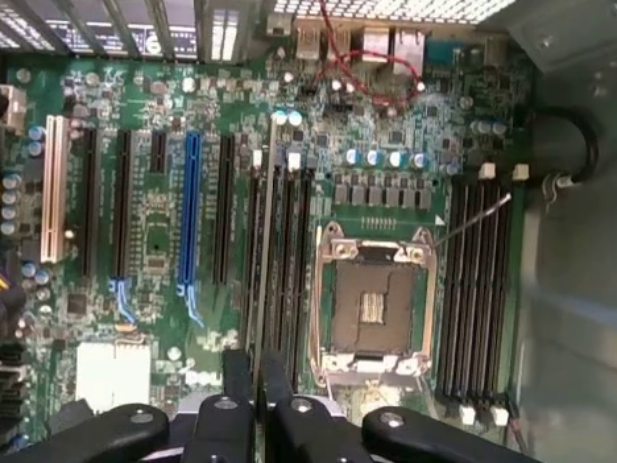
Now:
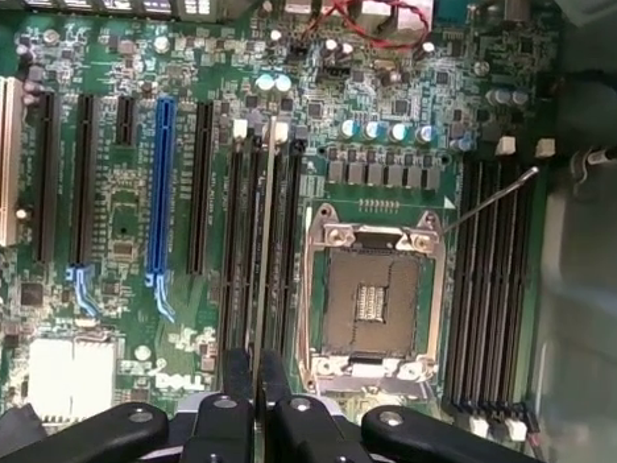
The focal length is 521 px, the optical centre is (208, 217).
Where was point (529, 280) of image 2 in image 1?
[509, 286]
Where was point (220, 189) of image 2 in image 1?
[241, 210]
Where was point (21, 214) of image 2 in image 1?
[69, 234]
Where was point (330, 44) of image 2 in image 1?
[335, 84]
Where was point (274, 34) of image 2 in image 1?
[287, 77]
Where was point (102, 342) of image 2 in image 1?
[139, 344]
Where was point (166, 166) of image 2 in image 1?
[194, 191]
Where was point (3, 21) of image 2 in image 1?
[50, 66]
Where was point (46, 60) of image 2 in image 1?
[88, 99]
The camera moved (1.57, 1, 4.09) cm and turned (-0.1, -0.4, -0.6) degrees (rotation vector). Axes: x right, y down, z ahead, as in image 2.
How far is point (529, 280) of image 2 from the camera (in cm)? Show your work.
Same point in image 1: (509, 286)
Lens distortion: small
Corrected for the turn = (509, 286) rotated by (0.1, 0.4, 0.6) degrees = (513, 289)
Shift in x = 513 − 529 = -16 px
Pixels from centre = 513 − 208 = 305 px
Depth = (focal length × move right − pixels from centre × move ahead) / shift = (521 × 1.57 − 305 × 4.09) / (-16) = (817.97 − 1247.45) / (-16) = -429.48 / (-16) = 26.8 cm
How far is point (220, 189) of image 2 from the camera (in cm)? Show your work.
Same point in image 1: (241, 210)
Lens distortion: small
Corrected for the turn = (241, 210) rotated by (0.1, 0.4, 0.6) degrees = (245, 209)
Shift in x = 245 − 220 = 25 px
Pixels from centre = 245 − 208 = 37 px
Depth = (focal length × move right − pixels from centre × move ahead) / shift = (521 × 1.57 − 37 × 4.09) / 25 = (817.97 − 151.33) / 25 = 666.64 / 25 = 26.7 cm
